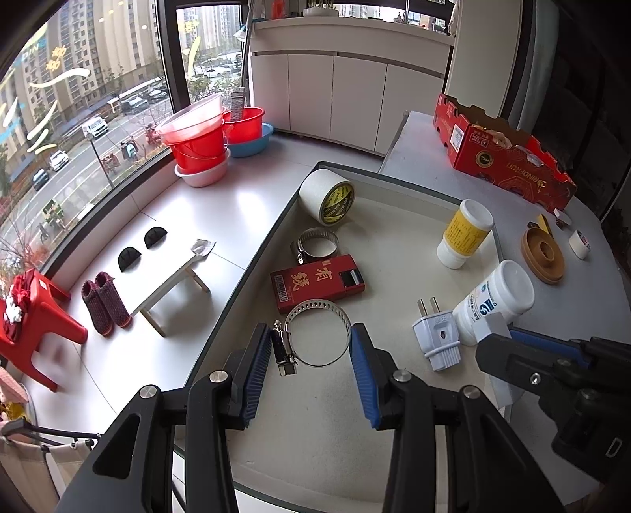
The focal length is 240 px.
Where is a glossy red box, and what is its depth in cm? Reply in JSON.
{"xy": [318, 280], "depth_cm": 18.3}
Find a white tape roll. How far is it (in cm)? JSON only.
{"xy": [327, 195], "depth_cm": 19.7}
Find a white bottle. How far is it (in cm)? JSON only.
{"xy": [507, 291], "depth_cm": 11.2}
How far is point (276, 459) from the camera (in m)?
0.12
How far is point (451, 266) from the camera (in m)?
0.20
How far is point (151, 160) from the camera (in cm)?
107.5
